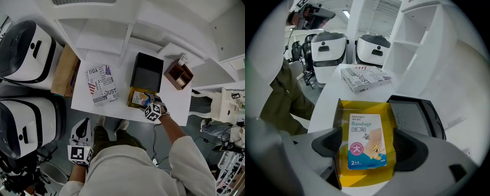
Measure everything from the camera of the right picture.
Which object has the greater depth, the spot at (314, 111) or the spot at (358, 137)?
The spot at (314, 111)

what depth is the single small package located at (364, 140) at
About 11.9 cm

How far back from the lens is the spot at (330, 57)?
About 60.1 cm

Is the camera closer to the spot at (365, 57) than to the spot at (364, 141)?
No

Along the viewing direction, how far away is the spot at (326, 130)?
About 5.9 cm

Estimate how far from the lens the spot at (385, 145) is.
About 12.4 cm

